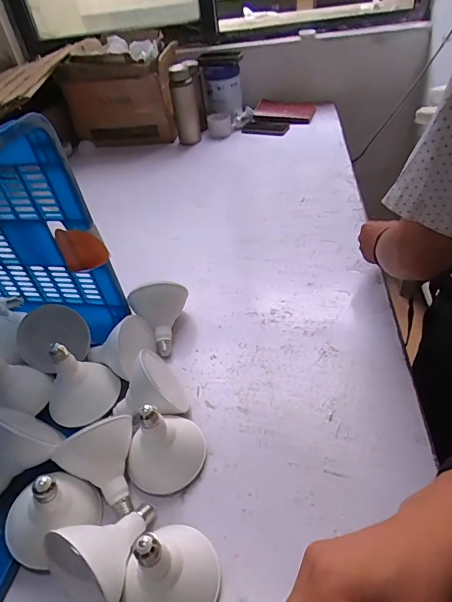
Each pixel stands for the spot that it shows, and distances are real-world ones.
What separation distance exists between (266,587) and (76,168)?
136.9 centimetres

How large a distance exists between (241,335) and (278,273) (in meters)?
0.183

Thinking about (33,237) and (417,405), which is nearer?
(417,405)

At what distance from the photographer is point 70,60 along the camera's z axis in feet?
4.154

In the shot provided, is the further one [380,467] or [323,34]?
[323,34]

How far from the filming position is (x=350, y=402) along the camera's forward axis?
0.621m

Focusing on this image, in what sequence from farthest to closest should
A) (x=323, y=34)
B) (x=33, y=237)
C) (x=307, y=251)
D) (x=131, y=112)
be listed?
(x=323, y=34)
(x=131, y=112)
(x=307, y=251)
(x=33, y=237)

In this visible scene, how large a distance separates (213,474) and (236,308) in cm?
32.7

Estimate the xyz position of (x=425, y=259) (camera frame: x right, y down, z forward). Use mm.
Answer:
(235, -49, 475)

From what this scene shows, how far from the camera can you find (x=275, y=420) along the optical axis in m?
0.617

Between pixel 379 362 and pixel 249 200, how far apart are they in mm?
616

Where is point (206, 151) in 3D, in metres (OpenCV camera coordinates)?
(-0.067, -0.521, 1.405)

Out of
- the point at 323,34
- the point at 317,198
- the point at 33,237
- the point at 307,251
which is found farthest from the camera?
the point at 323,34

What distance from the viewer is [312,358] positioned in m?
0.697

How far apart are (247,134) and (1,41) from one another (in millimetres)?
984

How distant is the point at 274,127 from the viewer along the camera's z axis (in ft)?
4.586

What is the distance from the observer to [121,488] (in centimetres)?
54.4

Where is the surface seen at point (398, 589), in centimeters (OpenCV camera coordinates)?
(8.8, 14.7, 20.6)

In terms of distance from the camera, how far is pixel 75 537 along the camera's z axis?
1.459 feet

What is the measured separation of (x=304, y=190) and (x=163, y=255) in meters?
0.413

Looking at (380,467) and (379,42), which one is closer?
(380,467)

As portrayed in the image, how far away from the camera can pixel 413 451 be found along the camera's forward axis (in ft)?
1.844

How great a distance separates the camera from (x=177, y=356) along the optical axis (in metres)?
0.729
